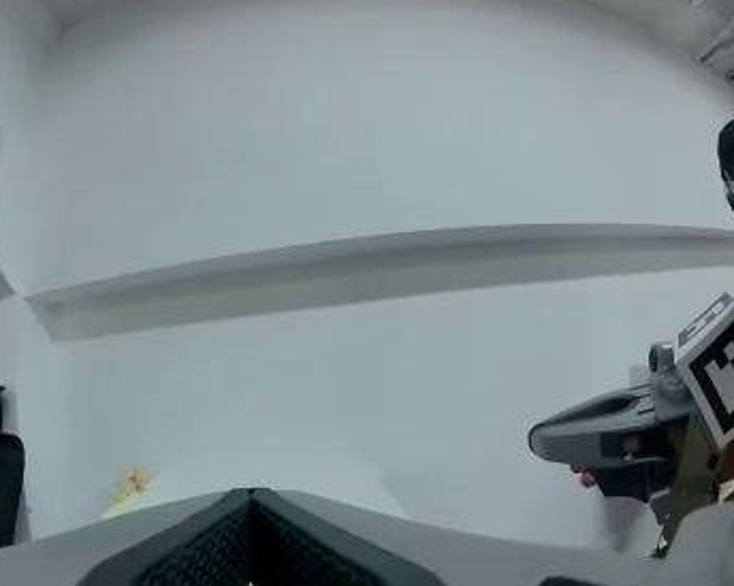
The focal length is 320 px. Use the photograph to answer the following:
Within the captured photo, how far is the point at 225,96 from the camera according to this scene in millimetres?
989

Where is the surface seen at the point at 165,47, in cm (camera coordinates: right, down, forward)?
(-74.6, -109.0, 102.2)

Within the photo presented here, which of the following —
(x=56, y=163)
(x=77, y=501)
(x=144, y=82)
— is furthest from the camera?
(x=144, y=82)

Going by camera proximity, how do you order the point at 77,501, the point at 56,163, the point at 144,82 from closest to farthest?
the point at 77,501
the point at 56,163
the point at 144,82

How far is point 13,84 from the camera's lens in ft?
2.268

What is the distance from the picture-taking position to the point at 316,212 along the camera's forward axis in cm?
92.9

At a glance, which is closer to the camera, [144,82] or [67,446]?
[67,446]

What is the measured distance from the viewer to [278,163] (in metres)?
0.949

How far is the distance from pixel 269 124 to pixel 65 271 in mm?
836

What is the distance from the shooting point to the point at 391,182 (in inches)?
39.54

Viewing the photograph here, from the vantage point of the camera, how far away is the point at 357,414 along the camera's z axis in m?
0.966

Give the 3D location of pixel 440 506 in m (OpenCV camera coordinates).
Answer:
(0.277, 0.666, 0.954)

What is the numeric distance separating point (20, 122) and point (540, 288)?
7.000 feet

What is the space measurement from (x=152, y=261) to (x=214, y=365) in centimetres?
38.1

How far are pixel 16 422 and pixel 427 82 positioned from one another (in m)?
1.850

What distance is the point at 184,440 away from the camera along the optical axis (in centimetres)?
82.2

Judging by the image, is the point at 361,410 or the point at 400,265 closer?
the point at 361,410

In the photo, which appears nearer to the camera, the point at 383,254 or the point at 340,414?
the point at 340,414

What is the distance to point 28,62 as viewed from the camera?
77.0cm

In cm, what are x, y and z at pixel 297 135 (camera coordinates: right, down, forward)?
(-19.6, -51.5, 99.0)

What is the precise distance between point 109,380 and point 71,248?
0.475 metres

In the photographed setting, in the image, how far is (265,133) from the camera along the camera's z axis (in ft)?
3.190

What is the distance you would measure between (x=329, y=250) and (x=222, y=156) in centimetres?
45.6
